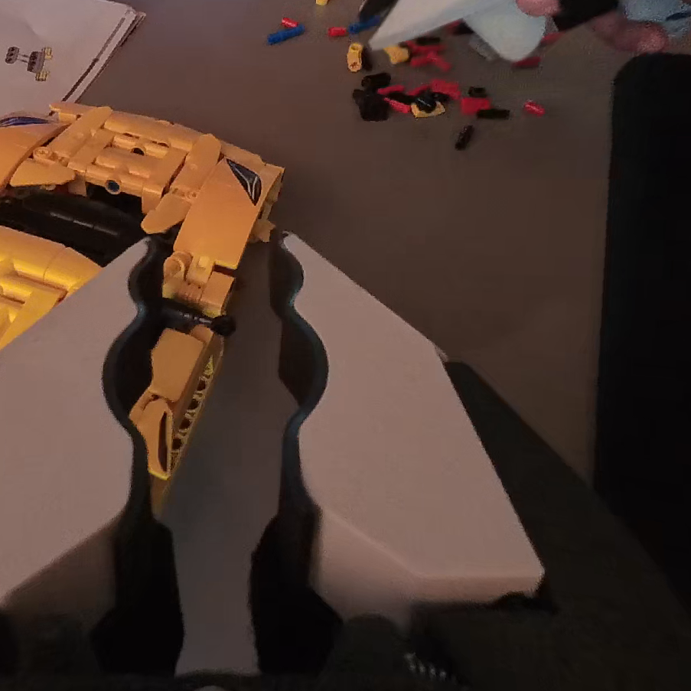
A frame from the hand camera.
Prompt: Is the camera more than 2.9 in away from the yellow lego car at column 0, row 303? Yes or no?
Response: Yes

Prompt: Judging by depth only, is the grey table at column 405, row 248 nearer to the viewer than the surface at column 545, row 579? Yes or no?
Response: No

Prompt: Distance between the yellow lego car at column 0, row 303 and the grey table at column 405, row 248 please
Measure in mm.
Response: I get 181 mm.

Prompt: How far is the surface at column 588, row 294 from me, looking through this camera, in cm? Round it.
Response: Maybe 29 cm.

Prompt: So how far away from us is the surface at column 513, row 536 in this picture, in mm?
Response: Estimated at 76 mm.

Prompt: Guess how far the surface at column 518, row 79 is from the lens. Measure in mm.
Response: The surface at column 518, row 79 sits about 368 mm away.

